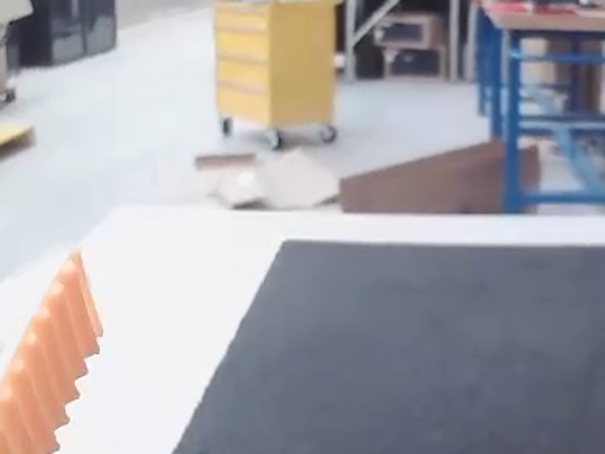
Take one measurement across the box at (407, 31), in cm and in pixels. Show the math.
Real span ≈ 69.9 cm
Opposite edges: (376, 31), (445, 31)
Span in pixels = 445 - 376 = 69 px
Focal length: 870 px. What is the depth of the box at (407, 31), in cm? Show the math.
Distance = focal length · real span / span in pixels = 870 · 69.9 / 69 = 881.3 cm
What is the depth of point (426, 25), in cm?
871.8
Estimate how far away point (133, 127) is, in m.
5.94
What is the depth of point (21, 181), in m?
4.40
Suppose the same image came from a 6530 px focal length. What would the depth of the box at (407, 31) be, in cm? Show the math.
Distance = focal length · real span / span in pixels = 6530 · 69.9 / 69 = 6615.2 cm
